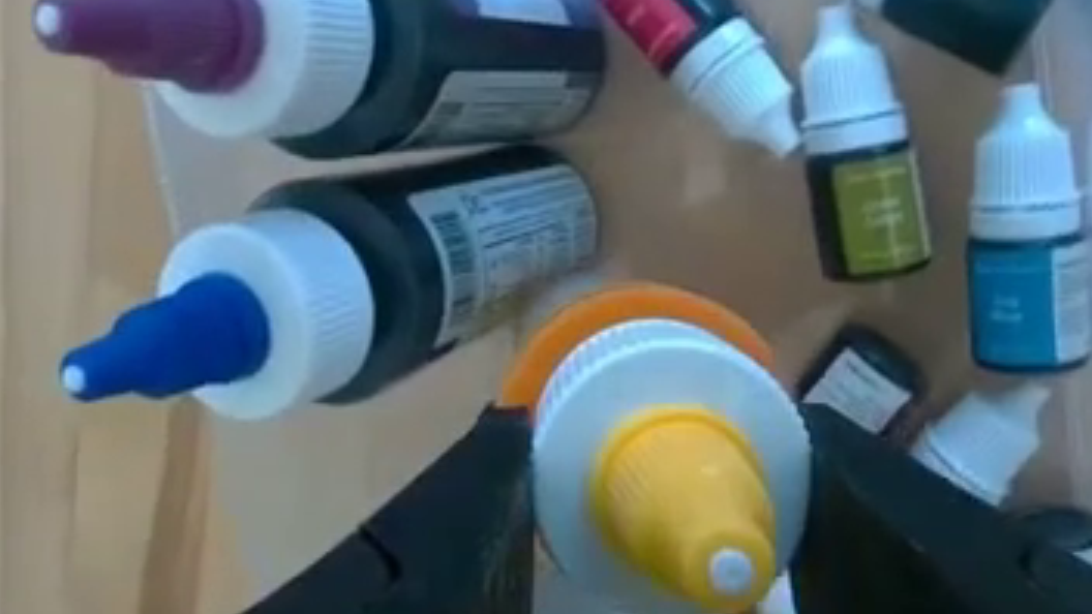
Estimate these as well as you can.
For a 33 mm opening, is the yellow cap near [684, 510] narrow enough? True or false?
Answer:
true
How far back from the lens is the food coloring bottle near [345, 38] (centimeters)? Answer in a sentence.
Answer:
The estimated depth of the food coloring bottle near [345, 38] from the camera is 13.0 cm.
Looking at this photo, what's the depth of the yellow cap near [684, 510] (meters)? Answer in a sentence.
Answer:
Seen from the camera, the yellow cap near [684, 510] lies at a depth of 0.082 m.
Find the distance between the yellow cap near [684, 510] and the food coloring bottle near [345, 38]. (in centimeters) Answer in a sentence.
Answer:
The yellow cap near [684, 510] and the food coloring bottle near [345, 38] are 7.9 cm apart.
